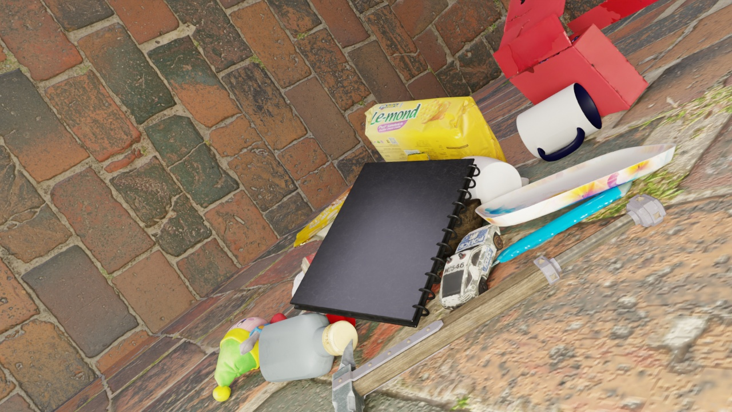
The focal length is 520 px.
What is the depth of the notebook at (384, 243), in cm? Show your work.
Opposite edges: (290, 302), (473, 160)
True size ≈ 27.3 cm
Size in the image = √((473 − 290)² + (302 − 160)²) = 232 px
Distance = focal length × true size / size in the image = 520 × 27.3 / 232 = 61.2 cm
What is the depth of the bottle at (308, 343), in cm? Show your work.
Opposite edges: (259, 352), (357, 339)
True size ≈ 11.5 cm
Size in the image = √((357 − 259)² + (352 − 339)²) = 99 px
Distance = focal length × true size / size in the image = 520 × 11.5 / 99 = 60.4 cm
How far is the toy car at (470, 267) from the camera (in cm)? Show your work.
Opposite edges: (486, 225), (455, 308)
True size ≈ 9.1 cm
Size in the image = √((486 − 455)² + (308 − 225)²) = 89 px
Distance = focal length × true size / size in the image = 520 × 9.1 / 89 = 53.2 cm
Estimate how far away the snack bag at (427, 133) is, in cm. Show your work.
Opposite edges: (365, 128), (491, 129)
True size ≈ 20.9 cm
Size in the image = √((491 − 365)² + (129 − 128)²) = 126 px
Distance = focal length × true size / size in the image = 520 × 20.9 / 126 = 86.3 cm
